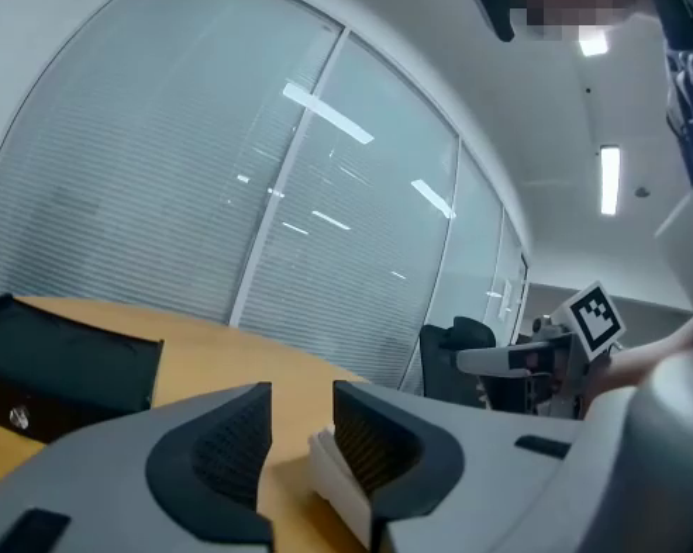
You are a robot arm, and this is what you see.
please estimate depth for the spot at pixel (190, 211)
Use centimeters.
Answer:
around 55.2 centimeters
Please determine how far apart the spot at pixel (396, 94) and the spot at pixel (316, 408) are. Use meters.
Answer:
around 1.497 meters
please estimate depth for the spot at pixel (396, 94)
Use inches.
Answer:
around 40.3 inches
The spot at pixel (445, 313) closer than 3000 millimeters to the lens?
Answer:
yes
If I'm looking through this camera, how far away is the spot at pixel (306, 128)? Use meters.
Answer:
around 0.746 meters
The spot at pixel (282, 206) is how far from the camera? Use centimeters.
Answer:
around 73.5 centimeters
